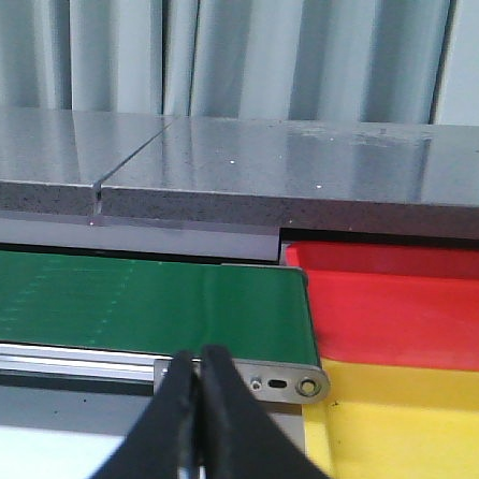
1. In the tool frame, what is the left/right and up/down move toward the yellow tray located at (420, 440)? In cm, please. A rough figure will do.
The gripper should go 15 cm to the right and 19 cm down.
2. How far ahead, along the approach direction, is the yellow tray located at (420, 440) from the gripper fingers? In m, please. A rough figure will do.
Approx. 0.21 m.
